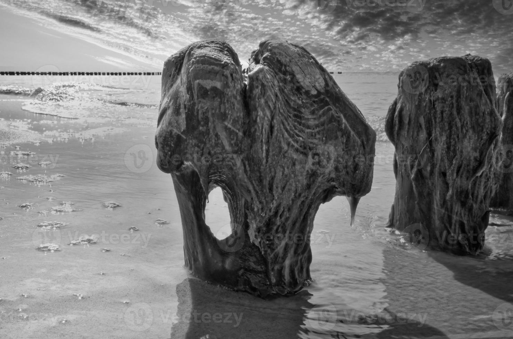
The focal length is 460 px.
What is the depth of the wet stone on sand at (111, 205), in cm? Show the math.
Edges: (103, 205), (121, 205)
True size ~ 16.1 cm
Size in pixels = 121 - 103 = 18 px
Distance = focal length * true size / size in pixels = 460 * 16.1 / 18 = 411.4 cm
